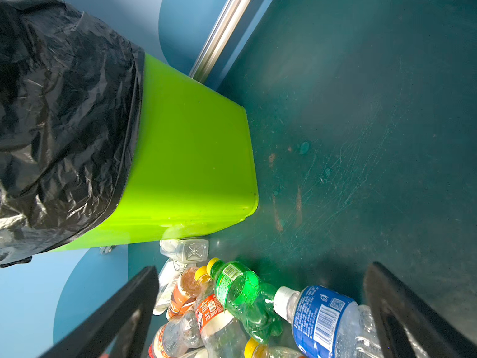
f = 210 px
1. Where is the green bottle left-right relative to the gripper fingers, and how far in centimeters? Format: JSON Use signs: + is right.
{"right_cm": -1.5}
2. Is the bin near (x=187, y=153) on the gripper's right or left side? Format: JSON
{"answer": "left"}
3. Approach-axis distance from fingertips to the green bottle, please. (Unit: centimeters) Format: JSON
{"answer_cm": 11.8}
